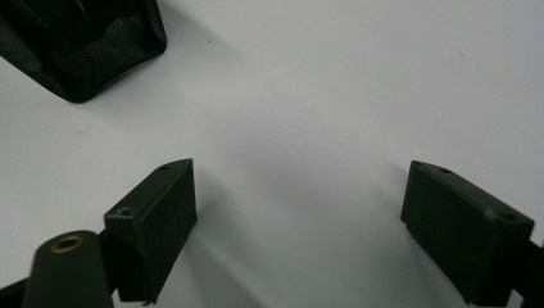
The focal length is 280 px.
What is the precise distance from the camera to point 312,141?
11.8 cm

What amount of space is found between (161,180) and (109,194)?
49 mm

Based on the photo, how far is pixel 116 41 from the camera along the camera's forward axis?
0.402 ft

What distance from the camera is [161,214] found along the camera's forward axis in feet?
0.215

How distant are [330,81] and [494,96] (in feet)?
0.250

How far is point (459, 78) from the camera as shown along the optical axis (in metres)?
0.135

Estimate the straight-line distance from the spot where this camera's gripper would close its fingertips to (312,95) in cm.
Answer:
3.9

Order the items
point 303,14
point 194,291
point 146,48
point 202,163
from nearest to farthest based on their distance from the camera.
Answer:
point 194,291 → point 202,163 → point 146,48 → point 303,14

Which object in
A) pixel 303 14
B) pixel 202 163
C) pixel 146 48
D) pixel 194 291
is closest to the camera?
pixel 194 291

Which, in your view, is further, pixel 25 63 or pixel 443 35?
pixel 443 35

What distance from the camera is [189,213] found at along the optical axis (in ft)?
0.270

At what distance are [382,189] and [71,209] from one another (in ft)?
0.388

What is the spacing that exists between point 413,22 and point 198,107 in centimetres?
12.8

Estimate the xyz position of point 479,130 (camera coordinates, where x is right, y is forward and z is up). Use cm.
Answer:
(9.0, 12.0, 1.0)

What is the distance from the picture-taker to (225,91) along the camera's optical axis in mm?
132

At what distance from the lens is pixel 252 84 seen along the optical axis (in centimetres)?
13.4

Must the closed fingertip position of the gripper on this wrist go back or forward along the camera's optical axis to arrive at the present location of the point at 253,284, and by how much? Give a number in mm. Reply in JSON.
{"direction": "back", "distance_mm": 21}

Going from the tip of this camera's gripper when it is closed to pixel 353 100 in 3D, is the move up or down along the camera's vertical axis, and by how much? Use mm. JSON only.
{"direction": "up", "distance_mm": 31}

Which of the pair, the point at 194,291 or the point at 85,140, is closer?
the point at 194,291

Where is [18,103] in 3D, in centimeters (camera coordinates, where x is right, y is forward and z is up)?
(-11.8, 13.0, 2.4)

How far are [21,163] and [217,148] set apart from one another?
0.265 ft

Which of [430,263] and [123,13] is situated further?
[123,13]

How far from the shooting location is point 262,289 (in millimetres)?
90

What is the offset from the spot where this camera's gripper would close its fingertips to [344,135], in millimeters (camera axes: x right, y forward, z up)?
(22, 7, 14)

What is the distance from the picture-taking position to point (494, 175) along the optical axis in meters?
0.109

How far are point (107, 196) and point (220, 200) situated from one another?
0.044 meters

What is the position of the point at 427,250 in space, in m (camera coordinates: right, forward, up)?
(0.043, 0.076, -0.026)
